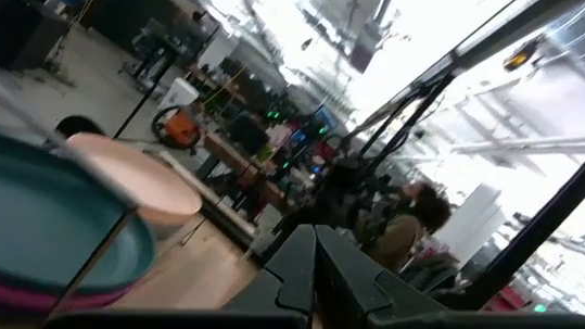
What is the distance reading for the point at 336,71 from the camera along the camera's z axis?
5249mm

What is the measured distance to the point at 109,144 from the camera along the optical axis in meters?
0.508

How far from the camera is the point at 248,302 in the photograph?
5.9cm

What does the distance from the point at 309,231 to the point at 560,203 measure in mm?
827

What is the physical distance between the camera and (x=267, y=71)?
523.2 cm

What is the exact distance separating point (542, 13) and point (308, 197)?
2246 millimetres

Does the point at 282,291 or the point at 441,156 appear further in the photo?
the point at 441,156

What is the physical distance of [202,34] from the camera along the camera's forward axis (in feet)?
17.089

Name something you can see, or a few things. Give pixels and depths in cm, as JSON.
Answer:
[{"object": "teal plate", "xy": [34, 226], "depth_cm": 29.5}]

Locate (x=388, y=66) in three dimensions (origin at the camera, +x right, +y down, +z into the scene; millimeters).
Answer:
(1343, -1371, 5031)

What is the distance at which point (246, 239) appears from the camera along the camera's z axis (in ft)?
2.603

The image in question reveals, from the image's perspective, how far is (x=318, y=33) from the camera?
17.207 feet

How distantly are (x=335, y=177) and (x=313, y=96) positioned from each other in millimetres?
4735

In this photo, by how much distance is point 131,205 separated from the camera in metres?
0.177

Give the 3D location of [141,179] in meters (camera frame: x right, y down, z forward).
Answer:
(-0.215, 0.022, 0.495)

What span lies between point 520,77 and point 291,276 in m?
4.480

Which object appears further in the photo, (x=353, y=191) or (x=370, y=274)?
(x=353, y=191)

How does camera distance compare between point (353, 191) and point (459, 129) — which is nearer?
point (353, 191)
